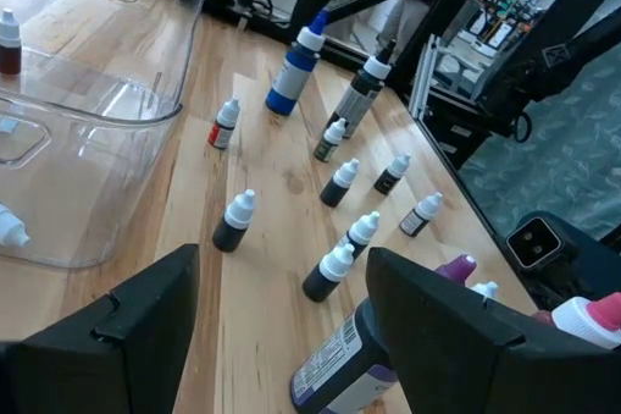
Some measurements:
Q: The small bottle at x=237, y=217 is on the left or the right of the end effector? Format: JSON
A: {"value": "left"}
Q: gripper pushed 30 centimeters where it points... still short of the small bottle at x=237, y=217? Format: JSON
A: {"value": false}
